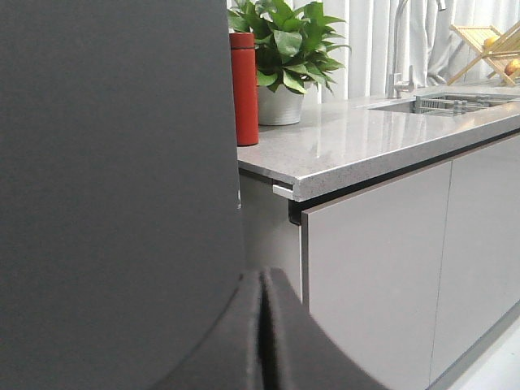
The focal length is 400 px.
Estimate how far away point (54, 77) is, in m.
0.379
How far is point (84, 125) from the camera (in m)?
0.408
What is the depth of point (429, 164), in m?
0.913
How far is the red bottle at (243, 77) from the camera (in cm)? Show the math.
Physical size ≈ 23.7 cm
Edges: (241, 32), (248, 145)
Size in the image = √((248 - 241)² + (145 - 32)²) = 113 px
Distance = focal length · physical size / size in the image = 400 · 23.7 / 113 = 83.9 cm
